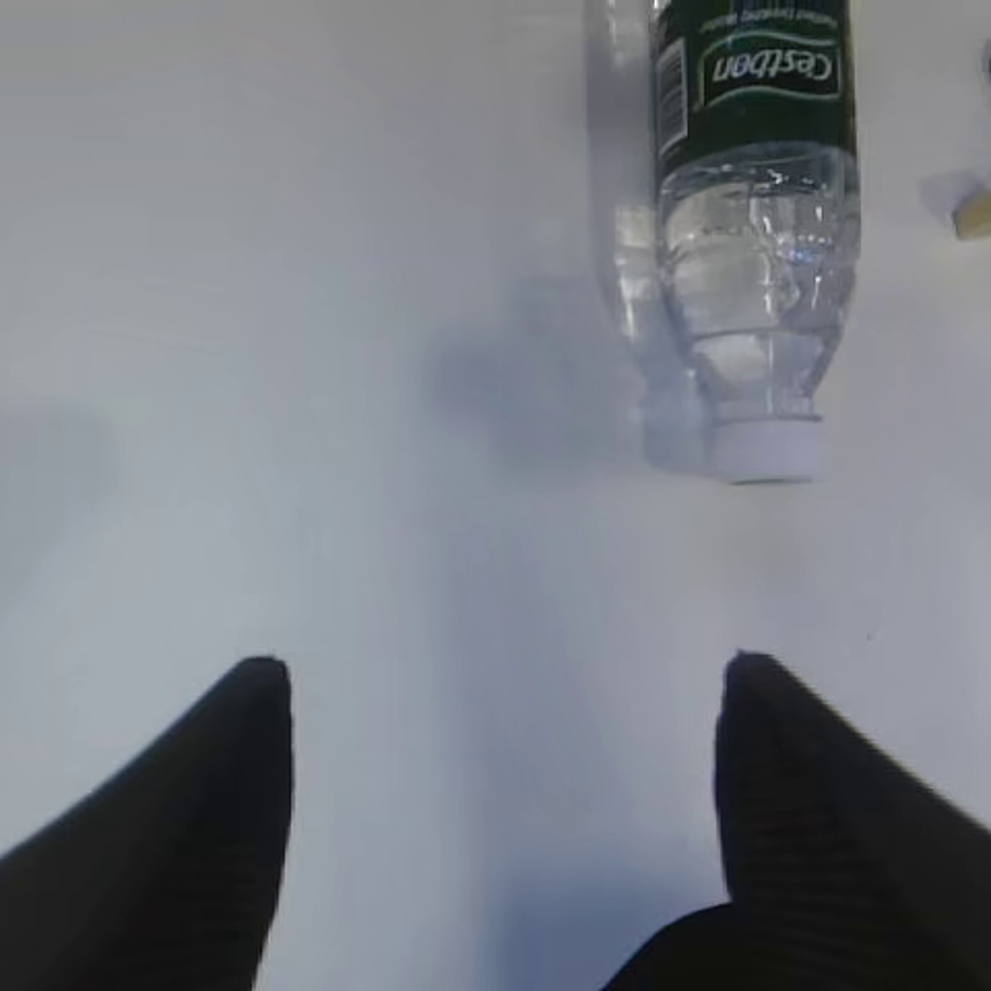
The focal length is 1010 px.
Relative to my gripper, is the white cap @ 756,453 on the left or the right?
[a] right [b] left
a
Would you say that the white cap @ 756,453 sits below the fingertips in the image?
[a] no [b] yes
a
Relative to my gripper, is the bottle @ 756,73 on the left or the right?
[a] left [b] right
b
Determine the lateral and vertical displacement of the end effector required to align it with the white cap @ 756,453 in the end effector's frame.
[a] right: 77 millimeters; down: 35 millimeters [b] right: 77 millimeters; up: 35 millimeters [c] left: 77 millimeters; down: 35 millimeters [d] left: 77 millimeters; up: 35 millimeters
a
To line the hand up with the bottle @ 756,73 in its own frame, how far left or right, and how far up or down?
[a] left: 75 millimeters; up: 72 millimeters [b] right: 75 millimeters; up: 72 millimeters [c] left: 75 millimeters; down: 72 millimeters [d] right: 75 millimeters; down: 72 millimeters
b
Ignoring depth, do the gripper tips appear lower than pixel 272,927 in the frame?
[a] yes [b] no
b
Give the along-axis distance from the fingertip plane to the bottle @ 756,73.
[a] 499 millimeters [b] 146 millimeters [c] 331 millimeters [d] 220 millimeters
d
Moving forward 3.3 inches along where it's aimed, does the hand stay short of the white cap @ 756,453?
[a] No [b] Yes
b
